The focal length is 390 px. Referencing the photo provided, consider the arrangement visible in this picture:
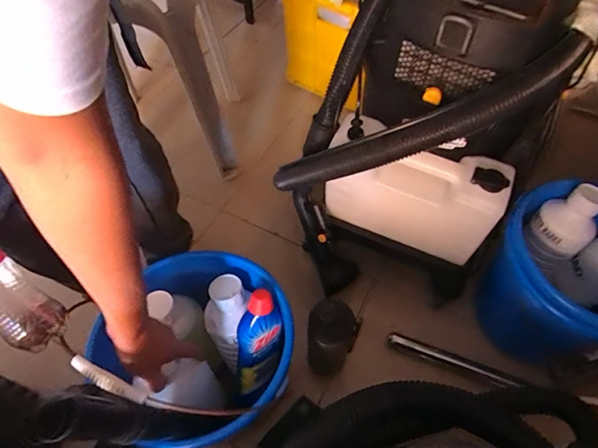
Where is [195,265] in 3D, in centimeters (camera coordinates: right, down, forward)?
(-15.6, 6.3, 61.1)

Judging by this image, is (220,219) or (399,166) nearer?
(399,166)

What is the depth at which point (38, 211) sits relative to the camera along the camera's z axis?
0.318 m

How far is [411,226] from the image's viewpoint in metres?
0.663

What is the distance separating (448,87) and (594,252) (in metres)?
0.387

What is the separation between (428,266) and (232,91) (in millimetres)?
740

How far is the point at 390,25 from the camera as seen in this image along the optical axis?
57.1 centimetres

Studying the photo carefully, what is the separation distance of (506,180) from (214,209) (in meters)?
0.641

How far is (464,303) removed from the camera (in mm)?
804

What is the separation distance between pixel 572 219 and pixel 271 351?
52.0 centimetres

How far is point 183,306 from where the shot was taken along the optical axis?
0.606m

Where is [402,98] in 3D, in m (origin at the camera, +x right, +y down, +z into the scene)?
(0.156, -0.189, 0.579)

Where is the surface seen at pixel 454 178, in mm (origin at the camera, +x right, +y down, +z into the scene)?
(237, -69, 578)

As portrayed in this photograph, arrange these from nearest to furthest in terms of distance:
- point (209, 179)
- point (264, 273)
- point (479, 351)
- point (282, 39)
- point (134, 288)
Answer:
point (134, 288) → point (264, 273) → point (479, 351) → point (209, 179) → point (282, 39)

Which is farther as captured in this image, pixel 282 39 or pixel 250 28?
pixel 282 39

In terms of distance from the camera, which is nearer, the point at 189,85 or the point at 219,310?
the point at 219,310

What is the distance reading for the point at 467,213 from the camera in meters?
0.571

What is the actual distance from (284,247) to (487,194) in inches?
18.46

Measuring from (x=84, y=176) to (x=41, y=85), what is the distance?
0.266 feet

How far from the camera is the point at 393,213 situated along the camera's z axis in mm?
661

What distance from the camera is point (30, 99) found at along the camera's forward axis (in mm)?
235

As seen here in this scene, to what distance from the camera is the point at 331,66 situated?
106.0 cm

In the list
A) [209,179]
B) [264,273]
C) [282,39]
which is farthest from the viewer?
[282,39]
